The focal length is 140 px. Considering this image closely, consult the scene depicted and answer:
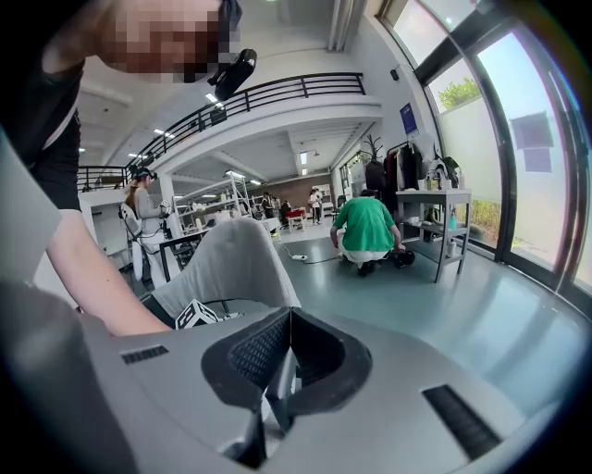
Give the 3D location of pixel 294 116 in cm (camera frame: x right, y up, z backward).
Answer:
(6.3, 237.4, -214.9)

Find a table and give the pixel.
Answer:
(435,218)

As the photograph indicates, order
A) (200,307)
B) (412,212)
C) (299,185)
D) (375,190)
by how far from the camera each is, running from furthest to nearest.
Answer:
(299,185)
(375,190)
(412,212)
(200,307)

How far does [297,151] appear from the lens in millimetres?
3945

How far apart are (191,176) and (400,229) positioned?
5780 mm

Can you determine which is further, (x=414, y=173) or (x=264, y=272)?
(x=414, y=173)

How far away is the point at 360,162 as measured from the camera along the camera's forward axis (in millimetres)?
2792

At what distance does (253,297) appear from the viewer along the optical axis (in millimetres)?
415

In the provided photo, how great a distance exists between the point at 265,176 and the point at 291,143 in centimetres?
245.4

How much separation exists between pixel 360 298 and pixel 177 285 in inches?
46.04

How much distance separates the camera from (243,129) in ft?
7.47

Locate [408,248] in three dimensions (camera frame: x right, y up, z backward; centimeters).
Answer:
(134.4, -8.9, -133.4)

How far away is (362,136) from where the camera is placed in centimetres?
302.2

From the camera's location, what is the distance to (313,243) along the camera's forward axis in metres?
2.85

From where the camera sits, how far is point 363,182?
2.82m

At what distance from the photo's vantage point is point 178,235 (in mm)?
3221

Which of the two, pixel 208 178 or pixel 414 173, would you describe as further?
pixel 208 178

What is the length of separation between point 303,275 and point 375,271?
2.531ft
